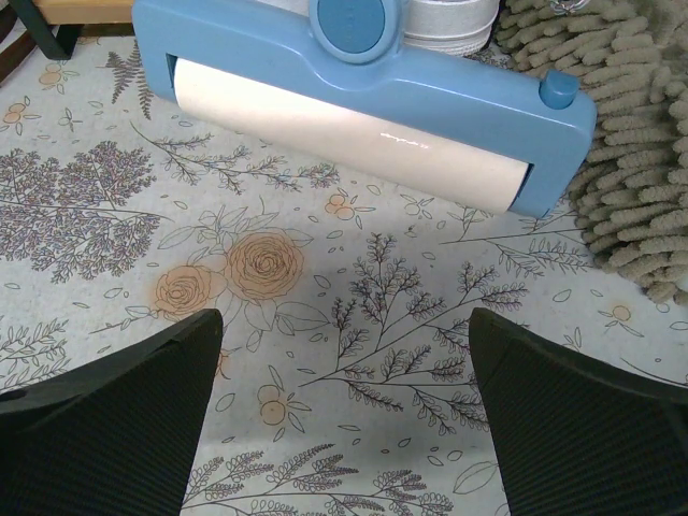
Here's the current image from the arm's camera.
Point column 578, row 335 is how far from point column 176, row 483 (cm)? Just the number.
18.2

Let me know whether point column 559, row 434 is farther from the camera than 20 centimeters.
no

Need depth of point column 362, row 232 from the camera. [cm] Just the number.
21.9

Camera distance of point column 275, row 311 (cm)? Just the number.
19.9

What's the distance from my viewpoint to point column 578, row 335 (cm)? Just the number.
19.9

